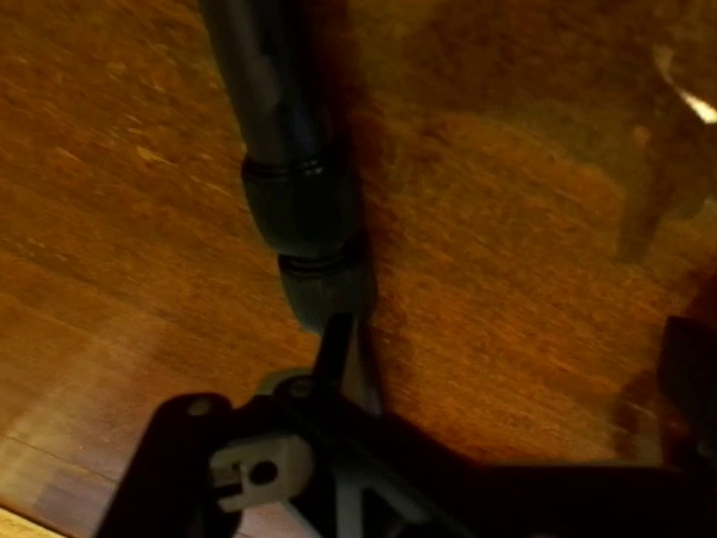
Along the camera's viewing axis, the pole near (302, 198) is 16.4 centimeters out.
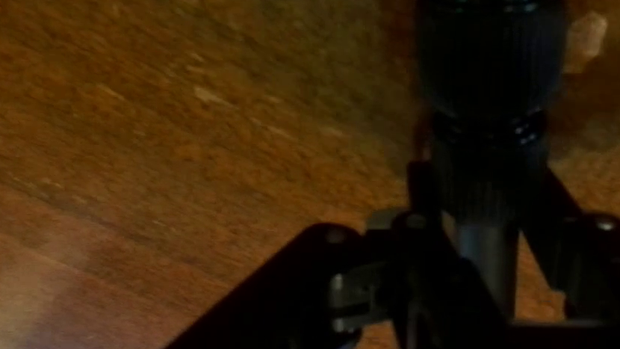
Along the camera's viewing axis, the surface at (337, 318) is 12.1 centimeters out.
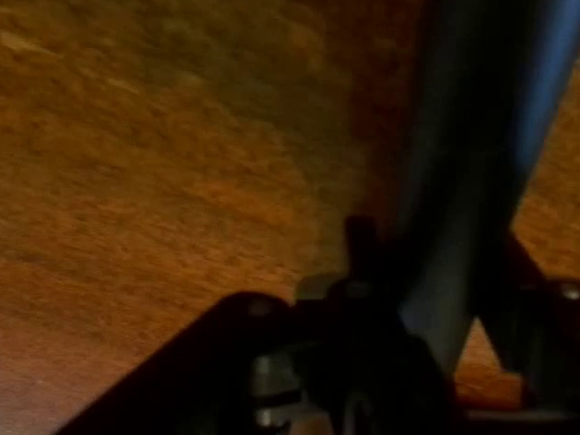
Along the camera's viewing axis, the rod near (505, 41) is 10.4 centimeters out.
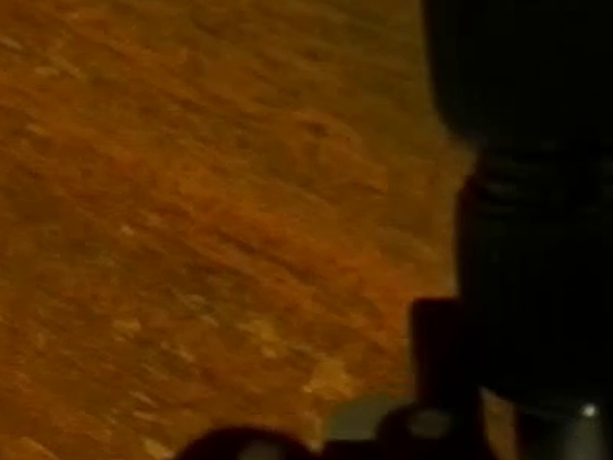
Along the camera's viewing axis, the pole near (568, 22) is 13.2 centimeters out.
